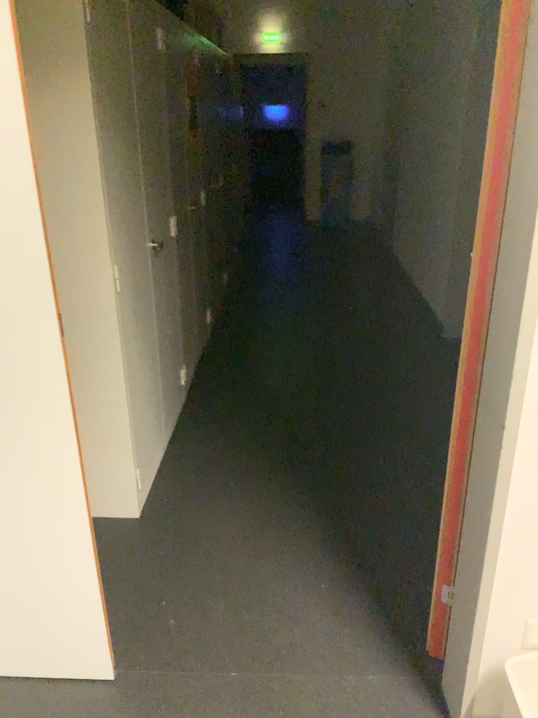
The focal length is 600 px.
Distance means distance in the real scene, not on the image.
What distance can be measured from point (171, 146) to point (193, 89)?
706 millimetres

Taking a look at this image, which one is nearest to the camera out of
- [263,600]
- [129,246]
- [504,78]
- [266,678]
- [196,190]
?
[504,78]

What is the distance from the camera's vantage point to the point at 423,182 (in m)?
4.43

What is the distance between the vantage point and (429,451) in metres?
2.73

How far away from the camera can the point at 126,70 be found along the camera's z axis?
2.14 metres

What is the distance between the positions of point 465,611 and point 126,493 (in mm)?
1374

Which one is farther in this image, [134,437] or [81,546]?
[134,437]

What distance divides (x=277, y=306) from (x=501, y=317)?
12.3 feet

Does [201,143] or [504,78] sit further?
[201,143]

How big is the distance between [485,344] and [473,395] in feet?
0.43

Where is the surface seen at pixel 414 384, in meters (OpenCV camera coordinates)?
(0.84, 0.19, 3.42)

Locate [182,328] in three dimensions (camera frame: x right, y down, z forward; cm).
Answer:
(-47, -13, 329)

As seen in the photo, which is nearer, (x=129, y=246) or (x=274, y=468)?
(x=129, y=246)

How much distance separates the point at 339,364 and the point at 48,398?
2.53m

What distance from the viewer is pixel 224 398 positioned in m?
3.29

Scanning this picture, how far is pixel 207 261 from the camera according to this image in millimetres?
4055

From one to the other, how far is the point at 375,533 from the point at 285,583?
1.40ft

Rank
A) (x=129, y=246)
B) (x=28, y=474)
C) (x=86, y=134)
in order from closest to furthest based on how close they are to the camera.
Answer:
1. (x=28, y=474)
2. (x=86, y=134)
3. (x=129, y=246)

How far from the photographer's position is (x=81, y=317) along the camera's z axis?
6.64ft

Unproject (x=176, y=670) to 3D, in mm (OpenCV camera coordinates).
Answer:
(-258, 900, 1684)

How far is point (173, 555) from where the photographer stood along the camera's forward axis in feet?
6.96

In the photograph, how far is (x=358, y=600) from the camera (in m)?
1.93

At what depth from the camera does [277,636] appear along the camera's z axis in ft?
5.87
